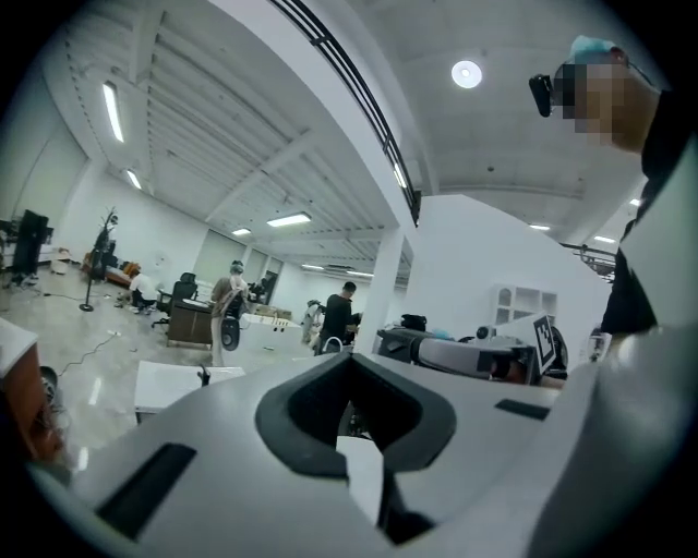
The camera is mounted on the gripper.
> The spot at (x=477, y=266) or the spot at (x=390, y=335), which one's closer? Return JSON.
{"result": "spot at (x=390, y=335)"}
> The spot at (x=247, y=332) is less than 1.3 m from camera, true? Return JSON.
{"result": false}
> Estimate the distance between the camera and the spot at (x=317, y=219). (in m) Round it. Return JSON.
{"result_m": 2.8}
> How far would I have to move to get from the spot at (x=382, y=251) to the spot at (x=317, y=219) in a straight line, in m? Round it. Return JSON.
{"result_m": 1.3}
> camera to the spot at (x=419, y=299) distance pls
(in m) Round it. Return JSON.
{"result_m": 2.6}
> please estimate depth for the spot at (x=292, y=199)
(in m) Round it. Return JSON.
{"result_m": 2.4}
